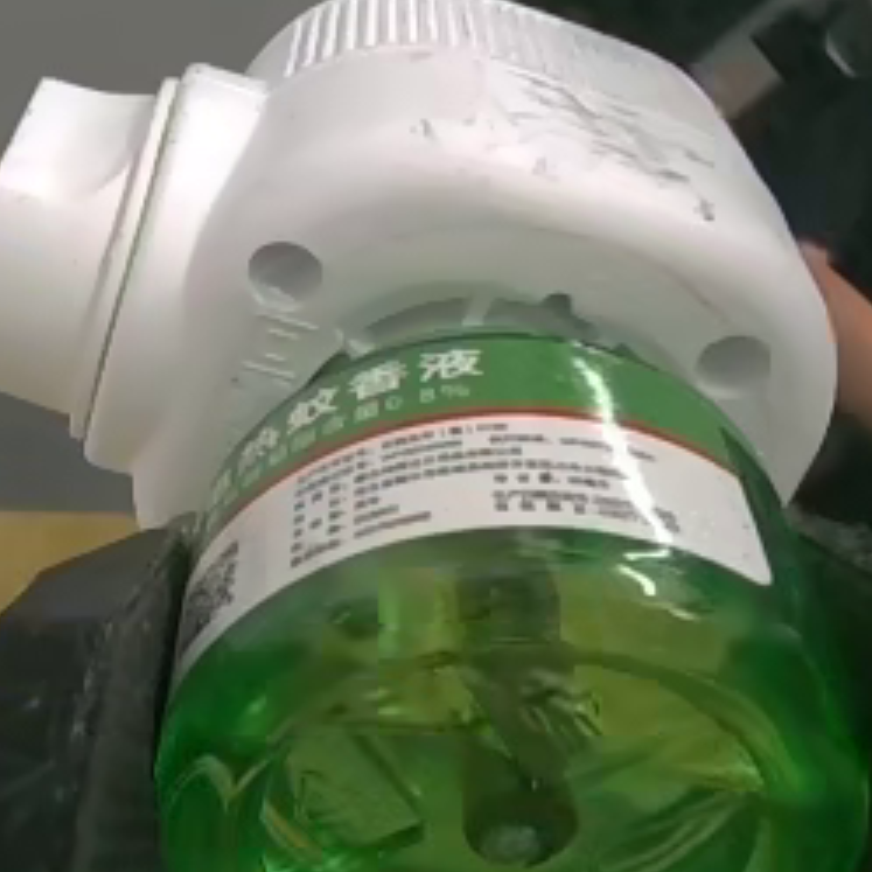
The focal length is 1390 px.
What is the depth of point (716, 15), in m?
0.149
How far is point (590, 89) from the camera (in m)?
0.106
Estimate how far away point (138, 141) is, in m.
0.110
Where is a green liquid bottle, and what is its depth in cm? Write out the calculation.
Location: (481, 667)
Endpoints: (158, 777), (814, 613)
Span in pixels = sqrt((814 - 158)^2 + (777 - 613)^2) = 676 px
Physical span ≈ 3.8 cm
Depth = focal length * physical span / span in pixels = 1390 * 3.8 / 676 = 7.8 cm
